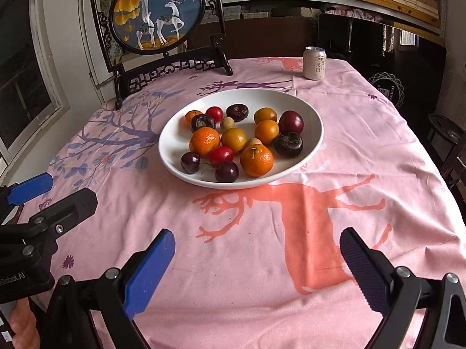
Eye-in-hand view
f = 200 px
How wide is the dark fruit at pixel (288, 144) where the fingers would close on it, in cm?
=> Probably around 3.9 centimeters.
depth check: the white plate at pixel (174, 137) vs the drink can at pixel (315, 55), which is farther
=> The drink can is further away.
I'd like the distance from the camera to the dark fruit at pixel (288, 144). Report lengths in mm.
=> It's about 269 millimeters away.
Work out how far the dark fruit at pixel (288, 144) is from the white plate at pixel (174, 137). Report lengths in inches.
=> They're about 7.4 inches apart.
